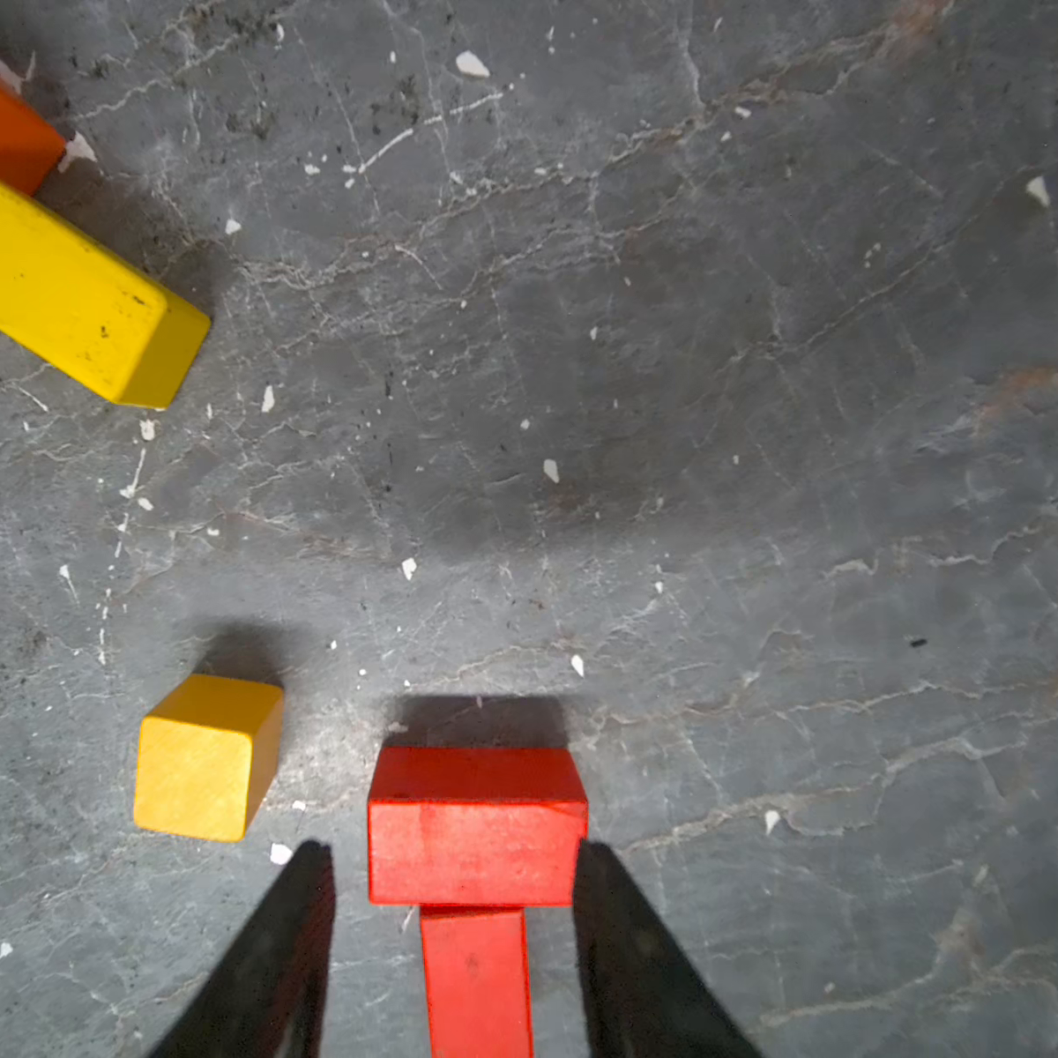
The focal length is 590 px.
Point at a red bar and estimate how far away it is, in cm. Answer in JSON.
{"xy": [473, 979], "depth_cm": 16.6}
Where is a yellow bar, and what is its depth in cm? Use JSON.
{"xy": [49, 279], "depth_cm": 14.1}
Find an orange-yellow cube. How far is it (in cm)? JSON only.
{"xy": [206, 756], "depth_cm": 15.5}
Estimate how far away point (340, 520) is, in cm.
17.7
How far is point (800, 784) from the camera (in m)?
0.189
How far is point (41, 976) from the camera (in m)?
0.197
